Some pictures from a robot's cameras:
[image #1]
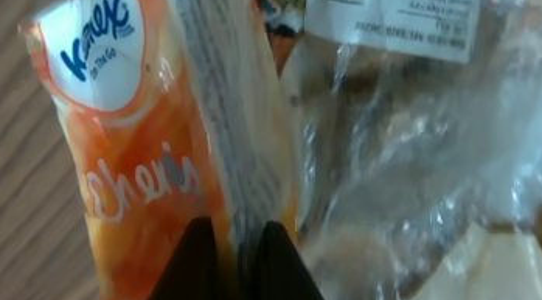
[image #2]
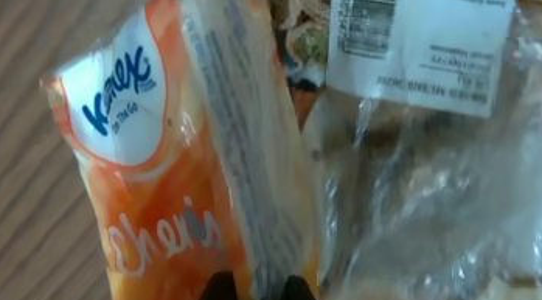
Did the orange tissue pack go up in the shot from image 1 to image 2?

No

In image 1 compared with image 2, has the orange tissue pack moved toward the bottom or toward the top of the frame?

Toward the top

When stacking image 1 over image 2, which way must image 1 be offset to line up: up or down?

Down

